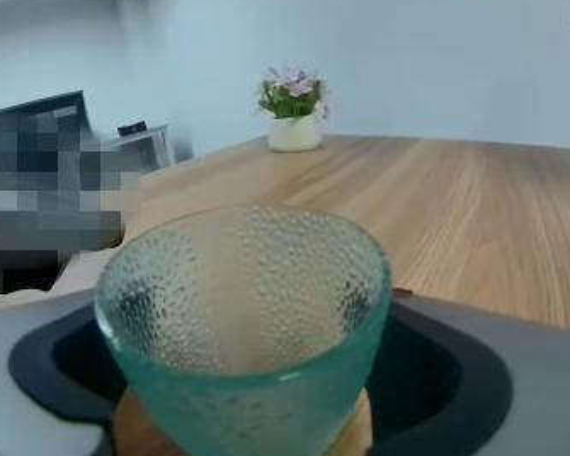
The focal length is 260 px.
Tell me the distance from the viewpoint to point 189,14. 150.9 cm.
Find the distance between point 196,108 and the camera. 204.7 cm.
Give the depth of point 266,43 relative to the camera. 124.2 cm.
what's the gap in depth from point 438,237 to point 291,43 93.1 cm.
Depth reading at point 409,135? 102.9 cm.
